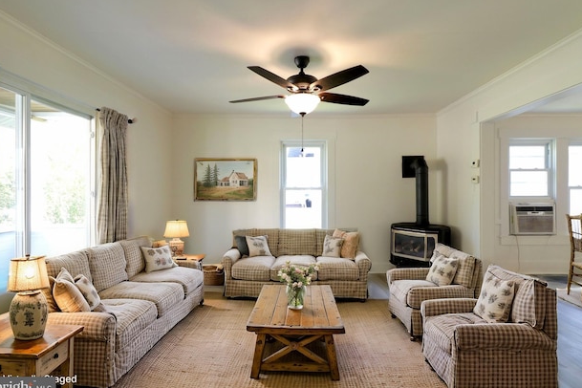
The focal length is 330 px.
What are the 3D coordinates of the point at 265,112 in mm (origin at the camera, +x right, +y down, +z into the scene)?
(-436, -1386, 5645)

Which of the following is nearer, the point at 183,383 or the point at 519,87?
the point at 183,383

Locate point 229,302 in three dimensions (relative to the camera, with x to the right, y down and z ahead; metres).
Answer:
(-0.80, 1.43, 4.38)

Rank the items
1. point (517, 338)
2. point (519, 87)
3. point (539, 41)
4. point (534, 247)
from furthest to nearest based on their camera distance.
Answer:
point (534, 247) → point (519, 87) → point (539, 41) → point (517, 338)

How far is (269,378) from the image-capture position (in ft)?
8.44

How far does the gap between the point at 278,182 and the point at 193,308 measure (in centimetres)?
266

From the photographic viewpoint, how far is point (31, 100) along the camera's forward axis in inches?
122

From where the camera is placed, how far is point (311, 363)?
2683mm

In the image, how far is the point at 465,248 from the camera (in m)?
4.98

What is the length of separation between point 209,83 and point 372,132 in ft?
9.92

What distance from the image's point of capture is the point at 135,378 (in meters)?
2.58

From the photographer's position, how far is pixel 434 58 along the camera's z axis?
338 centimetres

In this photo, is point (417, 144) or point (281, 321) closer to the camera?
point (281, 321)

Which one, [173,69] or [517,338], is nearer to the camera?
[517,338]

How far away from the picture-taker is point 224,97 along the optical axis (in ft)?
15.7

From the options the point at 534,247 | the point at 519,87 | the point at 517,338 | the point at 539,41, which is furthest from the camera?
the point at 534,247

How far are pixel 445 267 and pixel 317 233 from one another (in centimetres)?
224

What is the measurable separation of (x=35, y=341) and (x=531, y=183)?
22.7ft

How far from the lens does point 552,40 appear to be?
2977 mm

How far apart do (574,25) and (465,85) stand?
5.27 ft

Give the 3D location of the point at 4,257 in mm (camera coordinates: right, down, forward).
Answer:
(-2411, 535, 2827)

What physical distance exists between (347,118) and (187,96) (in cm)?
273

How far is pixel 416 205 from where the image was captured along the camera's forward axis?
5.67 meters
